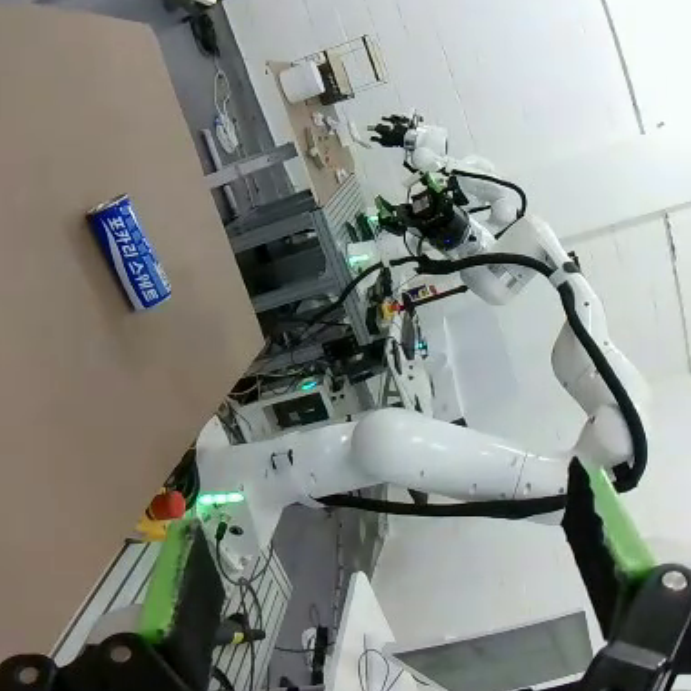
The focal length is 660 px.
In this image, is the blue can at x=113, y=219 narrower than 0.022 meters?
no
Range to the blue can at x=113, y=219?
Looks like 71.2 centimeters.
